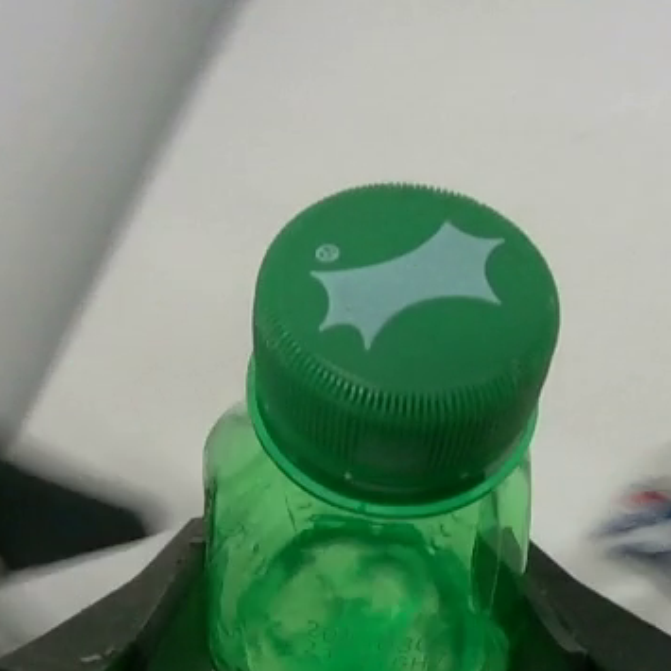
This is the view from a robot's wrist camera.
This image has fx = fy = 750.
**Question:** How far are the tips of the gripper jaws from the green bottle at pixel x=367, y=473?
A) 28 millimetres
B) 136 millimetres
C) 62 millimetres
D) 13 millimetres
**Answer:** C)

